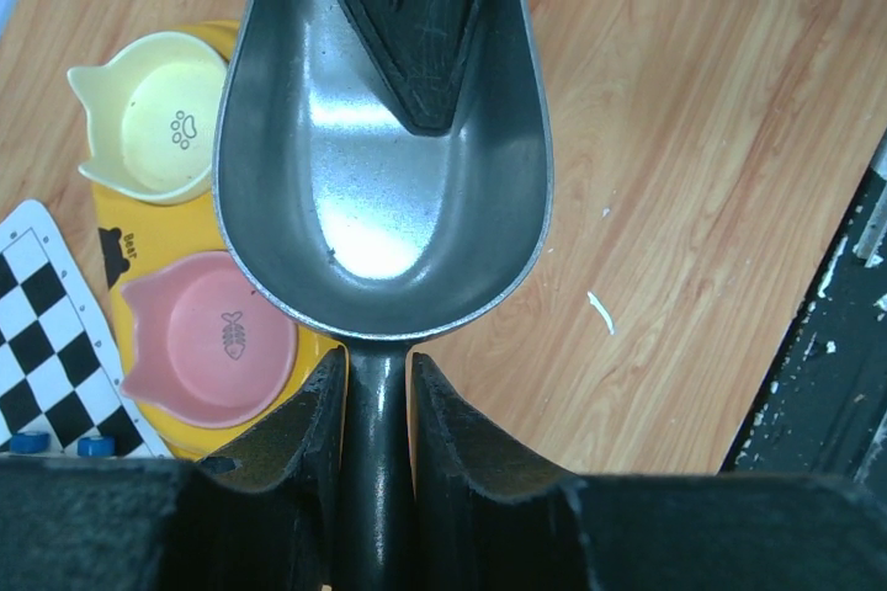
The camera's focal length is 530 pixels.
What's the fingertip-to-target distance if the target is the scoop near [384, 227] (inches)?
1.5 inches
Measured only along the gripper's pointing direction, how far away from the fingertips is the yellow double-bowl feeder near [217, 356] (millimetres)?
144 millimetres
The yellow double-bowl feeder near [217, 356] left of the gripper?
Yes
